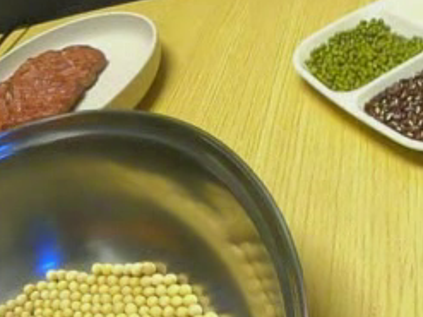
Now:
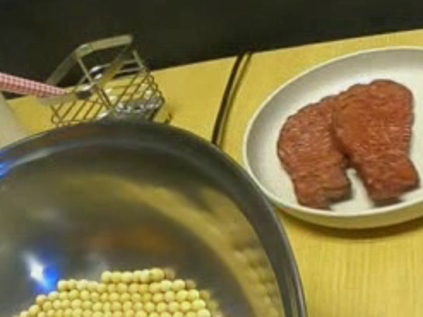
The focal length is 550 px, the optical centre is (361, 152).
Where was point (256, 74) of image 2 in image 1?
[18, 45]
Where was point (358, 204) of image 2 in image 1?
hidden
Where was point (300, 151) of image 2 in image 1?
out of view
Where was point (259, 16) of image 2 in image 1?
out of view
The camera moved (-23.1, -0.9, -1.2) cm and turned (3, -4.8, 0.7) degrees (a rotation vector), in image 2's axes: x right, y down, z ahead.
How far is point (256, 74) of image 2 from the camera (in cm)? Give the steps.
Match in image 1: (18, 45)
Lens distortion: too large to triangulate
Depth by eye ~ 57.3 cm
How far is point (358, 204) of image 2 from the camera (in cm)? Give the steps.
Match in image 1: hidden, so can't triangulate
Depth by eye ~ 39.1 cm
